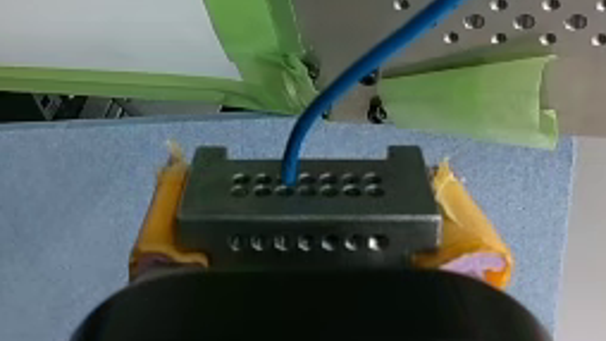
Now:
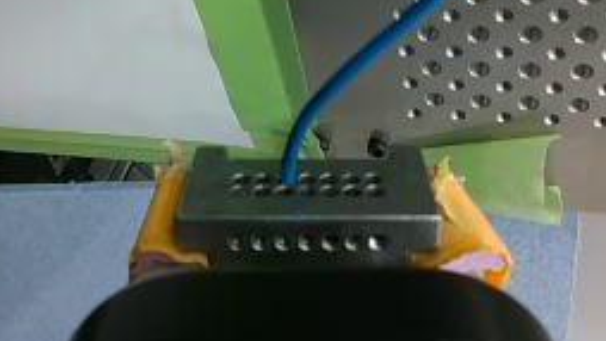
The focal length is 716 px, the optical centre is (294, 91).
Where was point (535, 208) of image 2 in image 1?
[530, 132]
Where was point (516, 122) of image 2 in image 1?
[511, 43]
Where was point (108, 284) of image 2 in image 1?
[98, 224]
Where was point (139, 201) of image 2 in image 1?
[126, 139]
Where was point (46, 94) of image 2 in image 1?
[24, 28]
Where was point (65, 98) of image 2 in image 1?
[44, 32]
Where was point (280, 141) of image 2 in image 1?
[268, 72]
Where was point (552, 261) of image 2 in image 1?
[546, 188]
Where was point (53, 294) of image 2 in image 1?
[43, 234]
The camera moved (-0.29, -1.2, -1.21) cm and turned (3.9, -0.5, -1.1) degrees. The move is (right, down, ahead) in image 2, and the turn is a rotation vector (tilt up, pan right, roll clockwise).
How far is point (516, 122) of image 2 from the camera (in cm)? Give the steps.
In image 1: (511, 43)
Lens distortion: small
Corrected for the turn = (511, 43) rotated by (-3.9, 0.5, 1.1) degrees = (518, 96)
Disparity in y = 96 - 122 = -26 px
Pixels from centre = 96 - 91 = 5 px
Depth = (focal length · move down - pixels from centre · move ahead) / disparity = (716 · (-1.2) - 5 · (-1.21)) / (-26) = (-859.2 - (-6.05)) / (-26) = -853.15 / (-26) = 32.8 cm
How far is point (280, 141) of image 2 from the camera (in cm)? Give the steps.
In image 1: (268, 72)
Lens distortion: small
Corrected for the turn = (268, 72) rotated by (-3.9, 0.5, 1.1) degrees = (274, 120)
Disparity in y = 120 - 141 = -21 px
Pixels from centre = 120 - 91 = 29 px
Depth = (focal length · move down - pixels from centre · move ahead) / disparity = (716 · (-1.2) - 29 · (-1.21)) / (-21) = (-859.2 - (-35.09)) / (-21) = -824.11 / (-21) = 39.2 cm
